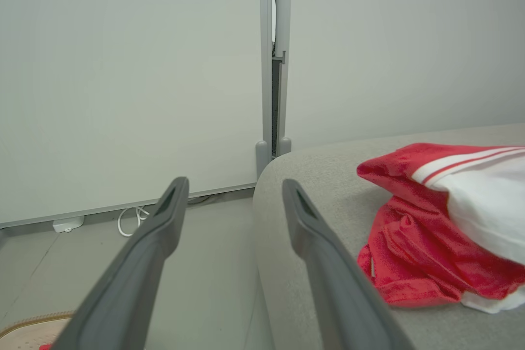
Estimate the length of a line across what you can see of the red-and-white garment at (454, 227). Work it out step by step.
Real size ~ 13.8 cm
Endpoints: (454, 145), (454, 302)
Size in the image = 302 - 145 = 157 px
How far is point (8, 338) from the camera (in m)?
0.399
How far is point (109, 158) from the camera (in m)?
0.722
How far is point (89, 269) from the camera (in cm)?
69.5
